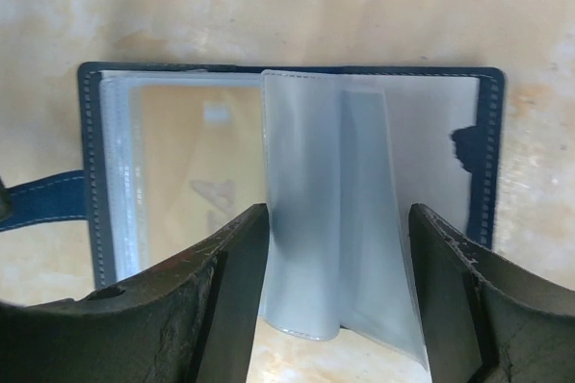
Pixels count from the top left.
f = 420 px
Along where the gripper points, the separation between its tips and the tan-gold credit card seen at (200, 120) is 33 millimetres.
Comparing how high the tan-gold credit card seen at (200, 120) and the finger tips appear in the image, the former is higher.
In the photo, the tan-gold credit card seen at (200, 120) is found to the left of the gripper.
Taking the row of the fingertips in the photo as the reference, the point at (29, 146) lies above it.
